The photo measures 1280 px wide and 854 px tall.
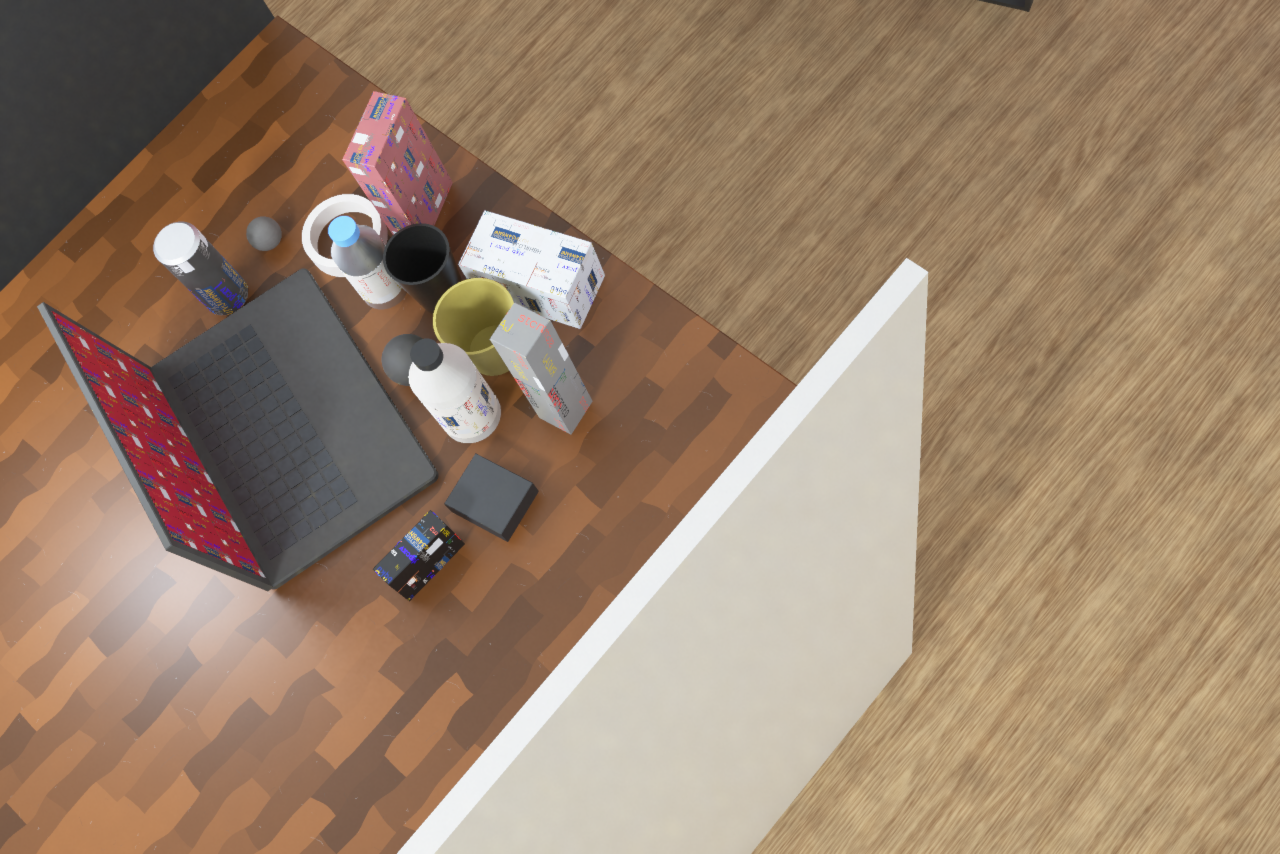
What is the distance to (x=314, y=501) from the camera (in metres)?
1.531

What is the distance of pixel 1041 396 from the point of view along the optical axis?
2409 mm

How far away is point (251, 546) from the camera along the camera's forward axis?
1.525m

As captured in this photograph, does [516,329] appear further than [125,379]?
No

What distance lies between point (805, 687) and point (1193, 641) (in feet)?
2.748

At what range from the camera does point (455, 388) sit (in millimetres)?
1428

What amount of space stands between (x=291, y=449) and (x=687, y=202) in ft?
4.188

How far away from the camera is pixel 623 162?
106.86 inches

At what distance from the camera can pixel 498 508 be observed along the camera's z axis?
1475 mm

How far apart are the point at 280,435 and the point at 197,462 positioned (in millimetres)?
93

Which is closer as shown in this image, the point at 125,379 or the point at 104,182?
the point at 125,379

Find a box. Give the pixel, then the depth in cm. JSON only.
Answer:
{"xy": [491, 497], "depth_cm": 148.0}

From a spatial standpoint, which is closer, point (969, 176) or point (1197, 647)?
point (1197, 647)

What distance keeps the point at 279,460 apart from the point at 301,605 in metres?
0.165

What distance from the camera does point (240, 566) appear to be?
1454mm

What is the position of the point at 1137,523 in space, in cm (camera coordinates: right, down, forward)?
(80.5, 15.6, 230.6)

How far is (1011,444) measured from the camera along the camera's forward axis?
238.8 cm

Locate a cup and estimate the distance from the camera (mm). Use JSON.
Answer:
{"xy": [474, 321], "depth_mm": 1566}

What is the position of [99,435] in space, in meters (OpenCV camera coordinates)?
(-0.614, 0.010, 1.620)
